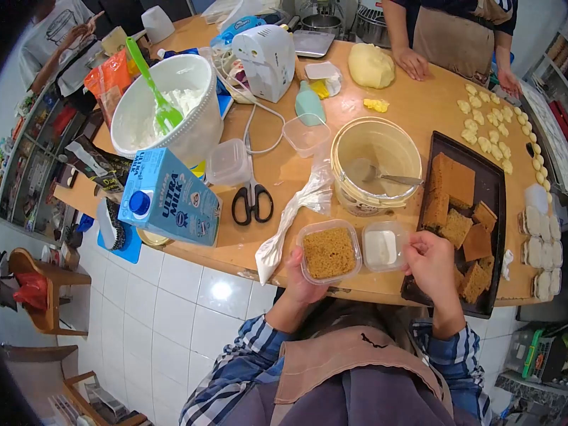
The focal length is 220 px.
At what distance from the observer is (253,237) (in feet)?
1.25

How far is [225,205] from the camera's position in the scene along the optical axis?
41.1cm

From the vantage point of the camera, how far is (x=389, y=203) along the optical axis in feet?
0.85

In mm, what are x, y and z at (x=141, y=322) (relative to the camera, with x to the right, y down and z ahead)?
(-940, 690, 1046)

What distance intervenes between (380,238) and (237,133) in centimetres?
35.6

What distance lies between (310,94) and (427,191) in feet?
1.09

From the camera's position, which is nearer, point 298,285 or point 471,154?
point 298,285

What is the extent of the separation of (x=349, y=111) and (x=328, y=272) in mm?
362

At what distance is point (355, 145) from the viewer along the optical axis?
341mm

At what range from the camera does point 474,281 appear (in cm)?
27.2

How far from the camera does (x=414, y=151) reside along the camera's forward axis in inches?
10.54

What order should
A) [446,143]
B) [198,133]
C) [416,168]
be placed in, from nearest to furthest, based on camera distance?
[416,168], [198,133], [446,143]

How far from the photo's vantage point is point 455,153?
0.36m

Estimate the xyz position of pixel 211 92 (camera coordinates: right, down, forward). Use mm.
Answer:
(-111, -177, 275)

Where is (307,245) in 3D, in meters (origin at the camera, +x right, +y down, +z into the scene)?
(0.031, 0.043, 0.283)

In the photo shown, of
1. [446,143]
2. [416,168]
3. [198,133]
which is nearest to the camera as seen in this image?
[416,168]

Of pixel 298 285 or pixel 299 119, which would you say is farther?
pixel 299 119

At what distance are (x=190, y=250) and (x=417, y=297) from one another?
428 mm

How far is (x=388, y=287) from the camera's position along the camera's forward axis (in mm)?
324

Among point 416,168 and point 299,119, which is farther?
point 299,119

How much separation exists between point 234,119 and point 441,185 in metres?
0.46

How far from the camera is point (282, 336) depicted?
12.61 inches

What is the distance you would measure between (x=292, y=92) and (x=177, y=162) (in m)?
0.34
